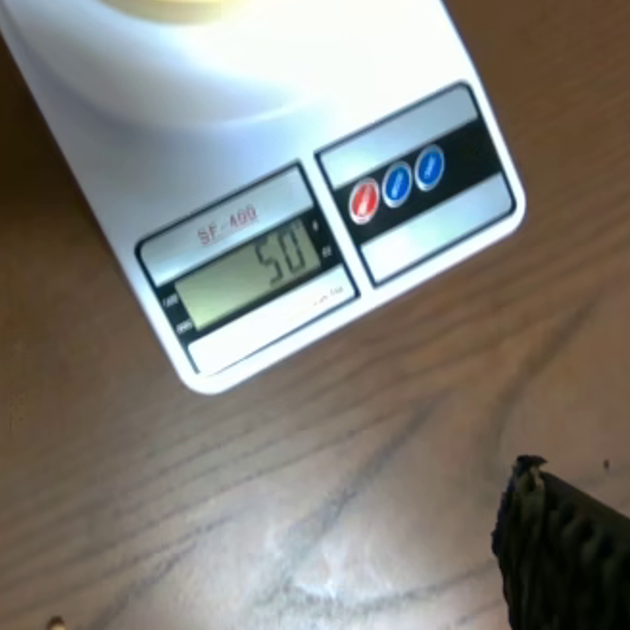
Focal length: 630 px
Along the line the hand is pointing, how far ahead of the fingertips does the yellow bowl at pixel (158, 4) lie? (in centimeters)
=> 11.7 cm.
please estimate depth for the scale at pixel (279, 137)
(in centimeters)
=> 22.3 cm.
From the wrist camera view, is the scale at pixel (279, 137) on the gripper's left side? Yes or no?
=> No.
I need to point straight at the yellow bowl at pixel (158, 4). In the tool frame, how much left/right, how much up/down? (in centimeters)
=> Left by 1.8 cm, up by 6.6 cm.
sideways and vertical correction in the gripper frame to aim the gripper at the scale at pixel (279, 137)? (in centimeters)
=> Right by 1.9 cm, up by 2.1 cm.
